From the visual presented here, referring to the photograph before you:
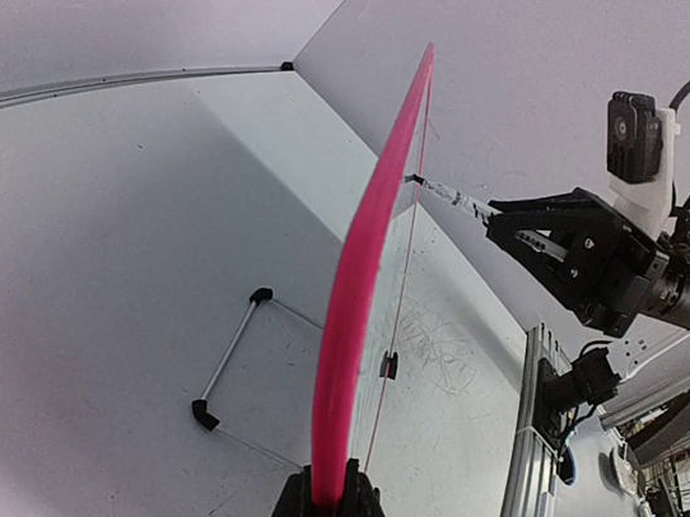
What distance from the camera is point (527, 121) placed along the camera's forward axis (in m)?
0.707

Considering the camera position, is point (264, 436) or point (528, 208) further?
point (264, 436)

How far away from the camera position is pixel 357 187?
681mm

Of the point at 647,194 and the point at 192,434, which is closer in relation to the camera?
the point at 647,194

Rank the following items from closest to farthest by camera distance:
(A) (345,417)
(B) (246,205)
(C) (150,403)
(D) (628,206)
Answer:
(A) (345,417) → (D) (628,206) → (C) (150,403) → (B) (246,205)

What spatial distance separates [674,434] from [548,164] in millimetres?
1191

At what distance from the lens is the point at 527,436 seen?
0.575 m

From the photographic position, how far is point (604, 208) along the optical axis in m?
0.247

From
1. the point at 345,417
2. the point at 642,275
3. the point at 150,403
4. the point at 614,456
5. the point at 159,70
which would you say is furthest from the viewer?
the point at 614,456

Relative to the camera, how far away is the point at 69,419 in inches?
9.15

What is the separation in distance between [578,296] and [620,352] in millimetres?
449

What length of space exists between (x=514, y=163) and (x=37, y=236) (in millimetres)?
737

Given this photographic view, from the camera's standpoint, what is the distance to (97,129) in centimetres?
39.1

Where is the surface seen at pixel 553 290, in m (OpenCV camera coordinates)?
(0.134, 0.020, 0.256)

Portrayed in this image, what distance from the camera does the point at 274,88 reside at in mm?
707

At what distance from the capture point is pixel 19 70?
0.339 m

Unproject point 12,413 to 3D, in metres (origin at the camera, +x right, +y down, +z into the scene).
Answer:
(-0.211, 0.098, 0.206)

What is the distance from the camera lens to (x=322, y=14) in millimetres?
746

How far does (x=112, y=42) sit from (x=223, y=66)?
0.243 meters

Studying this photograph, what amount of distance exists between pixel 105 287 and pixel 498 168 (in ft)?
2.234

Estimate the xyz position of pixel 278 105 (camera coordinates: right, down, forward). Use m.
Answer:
(-0.108, -0.252, 0.675)

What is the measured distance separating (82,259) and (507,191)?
2.307ft

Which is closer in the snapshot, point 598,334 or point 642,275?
point 642,275
